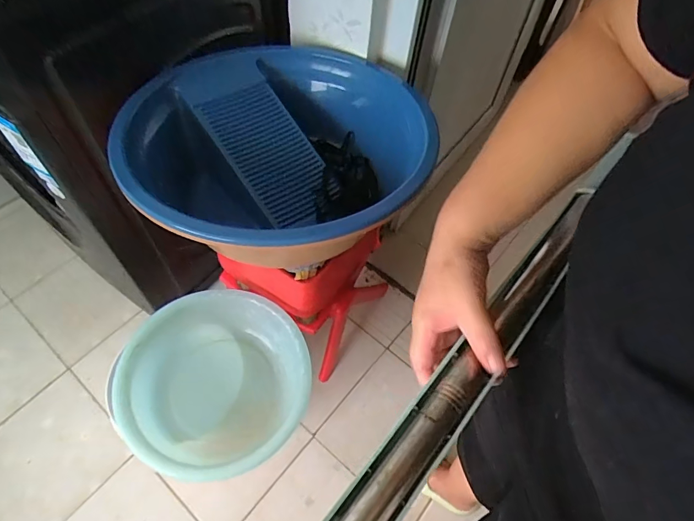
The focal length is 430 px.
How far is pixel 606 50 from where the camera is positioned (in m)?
0.309

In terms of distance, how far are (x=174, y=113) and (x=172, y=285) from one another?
46.7 centimetres

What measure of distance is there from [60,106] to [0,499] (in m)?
0.935

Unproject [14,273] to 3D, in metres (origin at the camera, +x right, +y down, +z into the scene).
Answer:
(-1.061, 0.041, 1.348)

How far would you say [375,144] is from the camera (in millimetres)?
864

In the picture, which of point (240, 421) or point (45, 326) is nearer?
point (240, 421)

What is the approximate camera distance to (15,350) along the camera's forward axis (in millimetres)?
1174

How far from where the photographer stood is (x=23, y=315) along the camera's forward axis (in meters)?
1.200

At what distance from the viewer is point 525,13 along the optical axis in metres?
1.389

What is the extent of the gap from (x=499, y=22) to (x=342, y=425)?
1267mm

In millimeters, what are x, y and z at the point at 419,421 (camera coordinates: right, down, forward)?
(52, 115, 304)

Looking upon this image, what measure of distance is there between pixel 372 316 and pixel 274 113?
27.60 inches

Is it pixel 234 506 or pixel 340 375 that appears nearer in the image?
pixel 234 506

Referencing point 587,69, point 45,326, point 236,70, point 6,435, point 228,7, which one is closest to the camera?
point 587,69

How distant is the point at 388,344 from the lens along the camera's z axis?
1235 millimetres

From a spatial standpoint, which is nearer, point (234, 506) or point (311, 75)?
point (311, 75)

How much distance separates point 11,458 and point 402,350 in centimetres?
102.3

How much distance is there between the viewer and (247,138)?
2.547 feet

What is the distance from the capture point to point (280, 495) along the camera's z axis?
39.97 inches

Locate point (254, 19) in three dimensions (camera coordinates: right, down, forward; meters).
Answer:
(-0.216, -0.563, 0.993)

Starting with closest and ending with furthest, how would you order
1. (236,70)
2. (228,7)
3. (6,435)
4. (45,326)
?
(236,70) < (228,7) < (6,435) < (45,326)

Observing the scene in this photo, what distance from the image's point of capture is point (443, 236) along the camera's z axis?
34.5cm

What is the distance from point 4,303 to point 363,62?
1.256 metres
